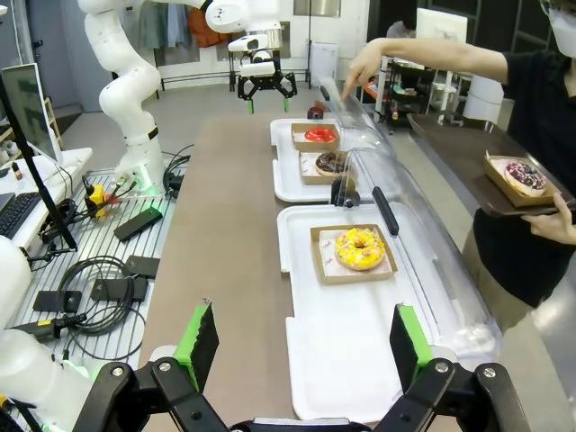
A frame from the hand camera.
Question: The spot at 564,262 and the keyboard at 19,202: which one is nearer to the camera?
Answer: the spot at 564,262

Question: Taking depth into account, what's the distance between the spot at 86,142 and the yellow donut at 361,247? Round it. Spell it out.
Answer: three hundred forty-three centimetres

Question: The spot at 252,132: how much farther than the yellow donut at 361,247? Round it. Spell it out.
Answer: forty-three centimetres

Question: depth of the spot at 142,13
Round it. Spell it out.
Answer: two hundred eighty-one centimetres

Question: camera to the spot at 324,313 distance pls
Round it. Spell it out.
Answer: fifty-two centimetres

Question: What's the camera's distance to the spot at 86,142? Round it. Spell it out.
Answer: two hundred ninety-seven centimetres

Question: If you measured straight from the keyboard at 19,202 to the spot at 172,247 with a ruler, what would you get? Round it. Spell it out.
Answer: seventy-three centimetres

